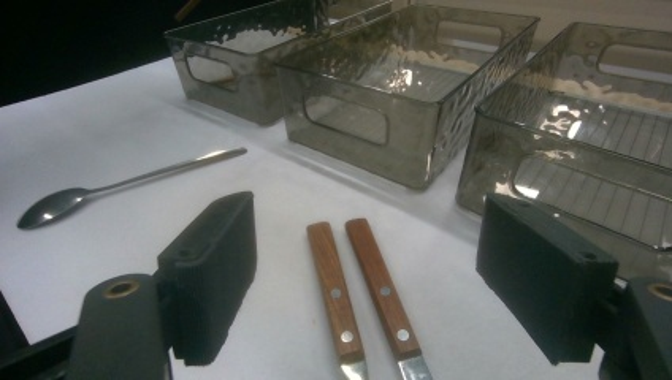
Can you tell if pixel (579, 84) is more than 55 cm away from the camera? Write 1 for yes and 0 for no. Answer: 0
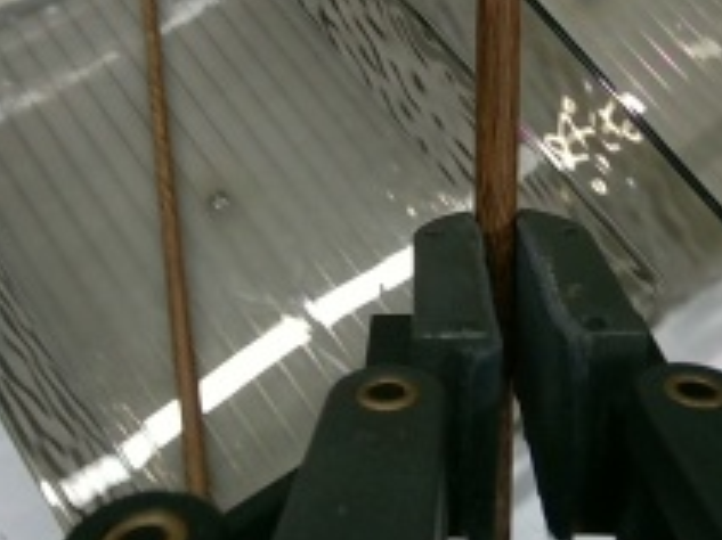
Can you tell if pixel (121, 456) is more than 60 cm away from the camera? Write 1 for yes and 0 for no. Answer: 0
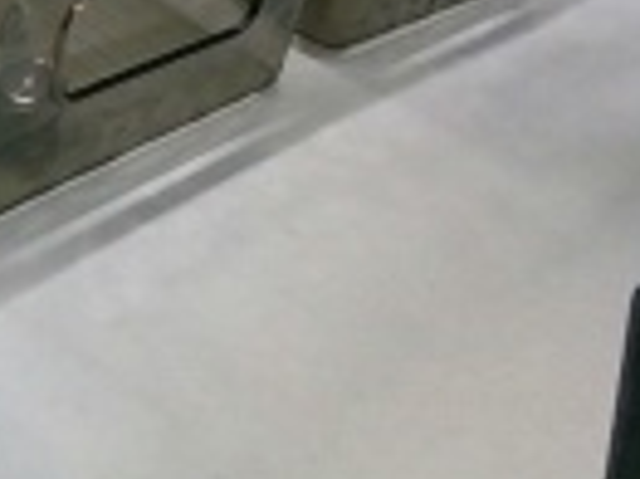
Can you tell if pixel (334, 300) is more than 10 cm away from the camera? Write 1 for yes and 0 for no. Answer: 1
